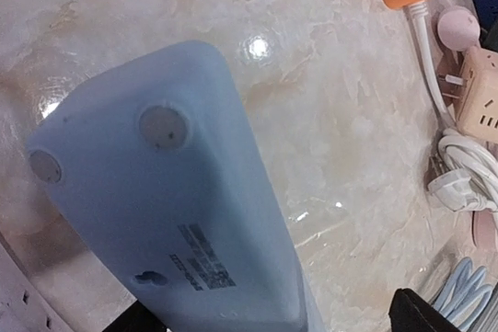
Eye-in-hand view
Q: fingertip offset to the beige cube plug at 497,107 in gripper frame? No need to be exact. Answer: 16 cm to the right, 3 cm up, 12 cm forward
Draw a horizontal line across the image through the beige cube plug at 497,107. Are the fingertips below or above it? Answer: below
